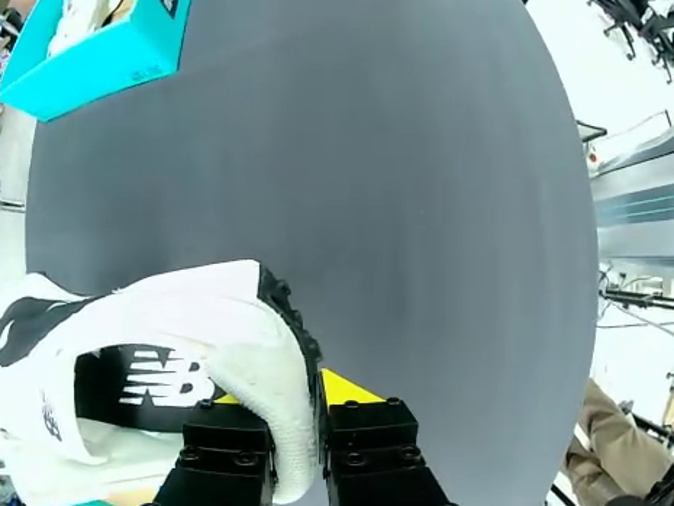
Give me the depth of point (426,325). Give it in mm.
Around 364 mm

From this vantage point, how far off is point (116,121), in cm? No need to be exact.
Around 34 cm

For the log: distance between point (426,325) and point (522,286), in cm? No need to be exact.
Around 16 cm

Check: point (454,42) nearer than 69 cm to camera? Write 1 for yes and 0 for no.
1

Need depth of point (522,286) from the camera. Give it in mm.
Around 374 mm

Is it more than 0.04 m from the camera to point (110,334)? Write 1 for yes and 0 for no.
1

